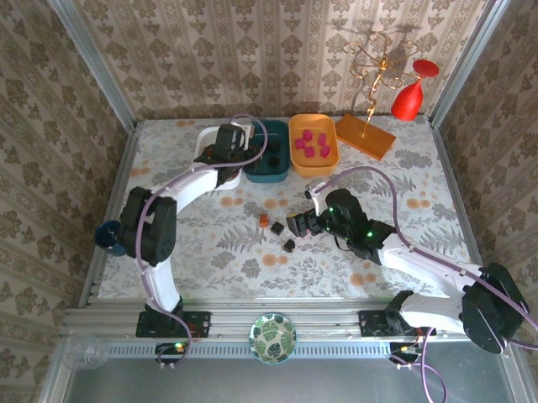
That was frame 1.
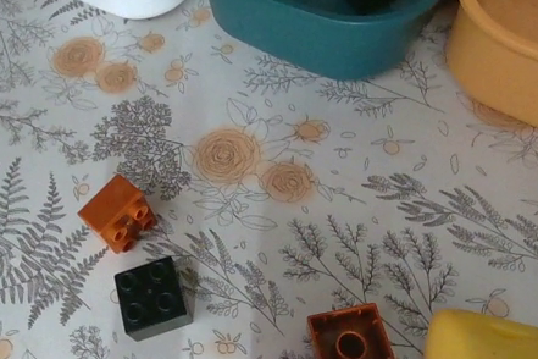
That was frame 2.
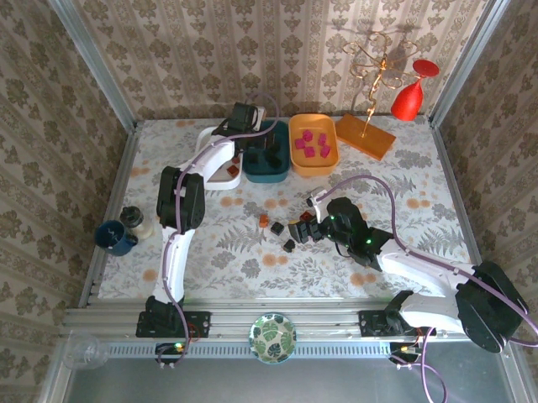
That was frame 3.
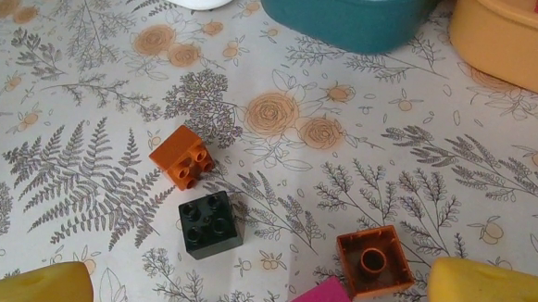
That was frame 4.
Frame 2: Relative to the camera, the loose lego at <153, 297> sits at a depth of 235 mm.
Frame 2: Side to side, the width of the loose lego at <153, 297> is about 33 mm.
